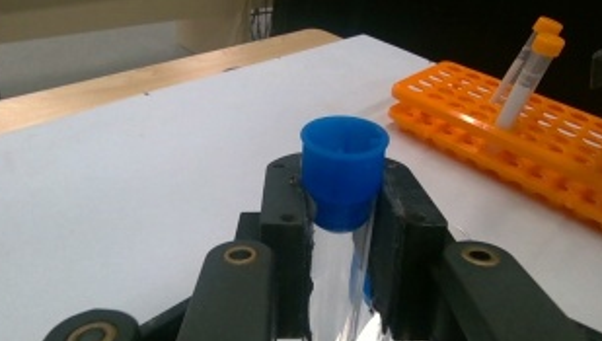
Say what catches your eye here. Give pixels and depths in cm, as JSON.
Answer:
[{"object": "tube", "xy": [341, 244], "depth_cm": 9.2}]

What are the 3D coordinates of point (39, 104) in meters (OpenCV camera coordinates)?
(-0.278, -0.070, 0.443)

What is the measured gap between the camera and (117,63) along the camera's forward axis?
205.0cm

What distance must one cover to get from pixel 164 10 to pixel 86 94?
53.54 inches

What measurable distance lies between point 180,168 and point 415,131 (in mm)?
234

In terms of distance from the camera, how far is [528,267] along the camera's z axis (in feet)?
1.015

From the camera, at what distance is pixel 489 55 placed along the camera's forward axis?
114.6 cm

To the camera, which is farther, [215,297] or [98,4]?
[98,4]

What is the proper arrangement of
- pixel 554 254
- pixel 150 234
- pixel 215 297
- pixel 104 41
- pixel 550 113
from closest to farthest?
1. pixel 215 297
2. pixel 150 234
3. pixel 554 254
4. pixel 550 113
5. pixel 104 41

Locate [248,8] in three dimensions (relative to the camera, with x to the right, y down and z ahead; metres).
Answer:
(-0.235, -0.716, 1.894)

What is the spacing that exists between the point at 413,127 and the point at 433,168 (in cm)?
5.1

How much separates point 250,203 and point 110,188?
0.109 meters

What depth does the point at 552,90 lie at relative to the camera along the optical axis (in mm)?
1046

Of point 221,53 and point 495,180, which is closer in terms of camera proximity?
point 495,180

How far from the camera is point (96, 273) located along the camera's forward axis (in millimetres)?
255

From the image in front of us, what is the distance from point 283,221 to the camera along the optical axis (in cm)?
8.0

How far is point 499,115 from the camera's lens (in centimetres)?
37.9

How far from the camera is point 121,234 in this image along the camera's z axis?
0.284 meters
